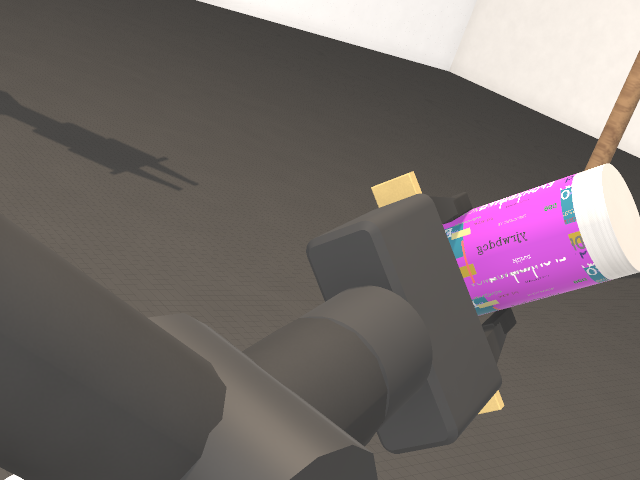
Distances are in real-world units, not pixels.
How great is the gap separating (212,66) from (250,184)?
2.921 ft

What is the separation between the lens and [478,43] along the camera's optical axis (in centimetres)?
423.5

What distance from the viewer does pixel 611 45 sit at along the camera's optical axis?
373.7 cm

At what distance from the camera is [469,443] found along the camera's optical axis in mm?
748

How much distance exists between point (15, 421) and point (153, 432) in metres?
0.035

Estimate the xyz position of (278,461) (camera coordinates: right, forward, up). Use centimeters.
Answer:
(-1.1, 23.1, -5.7)

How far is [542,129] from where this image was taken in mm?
3334

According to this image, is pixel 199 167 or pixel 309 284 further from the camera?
pixel 199 167

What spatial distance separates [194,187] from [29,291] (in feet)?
3.113

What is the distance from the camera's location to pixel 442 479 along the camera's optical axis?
0.677 m

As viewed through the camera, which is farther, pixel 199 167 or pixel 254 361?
pixel 199 167

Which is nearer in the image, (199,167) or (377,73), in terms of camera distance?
(199,167)

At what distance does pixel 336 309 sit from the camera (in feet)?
1.088

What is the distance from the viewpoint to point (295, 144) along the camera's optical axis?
5.236ft

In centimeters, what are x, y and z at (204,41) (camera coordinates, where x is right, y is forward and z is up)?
(-31.0, 239.8, 53.2)

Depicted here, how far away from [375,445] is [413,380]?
1.204ft

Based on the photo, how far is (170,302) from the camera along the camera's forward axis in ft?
2.626
